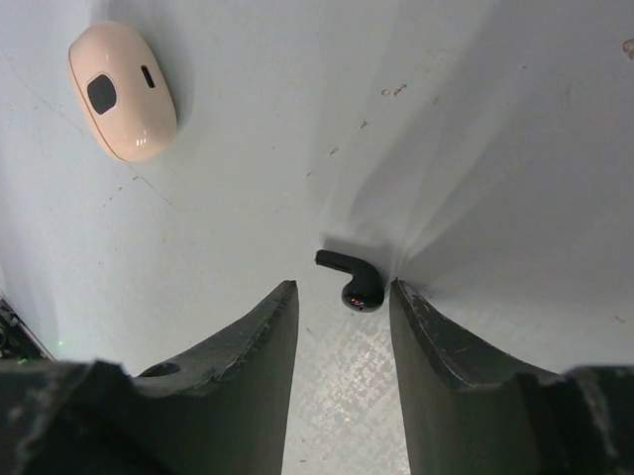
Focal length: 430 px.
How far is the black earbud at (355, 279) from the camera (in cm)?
15.8
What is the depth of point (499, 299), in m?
0.130
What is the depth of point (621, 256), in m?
0.107
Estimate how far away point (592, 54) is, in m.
0.095
